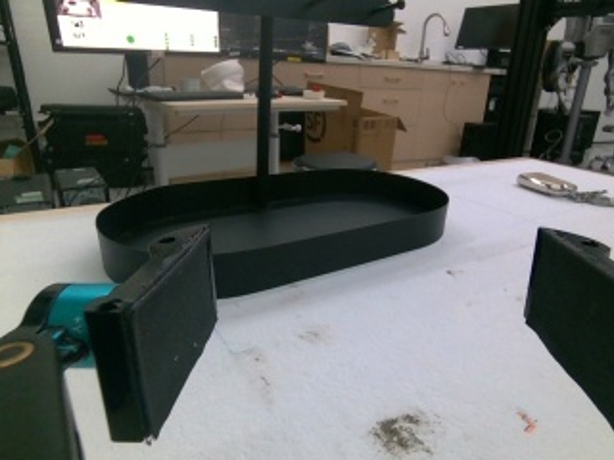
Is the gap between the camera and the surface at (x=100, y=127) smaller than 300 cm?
Yes
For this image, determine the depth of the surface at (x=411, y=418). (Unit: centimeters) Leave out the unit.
16.8
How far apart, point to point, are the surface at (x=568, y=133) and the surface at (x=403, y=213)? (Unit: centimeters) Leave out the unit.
364.4
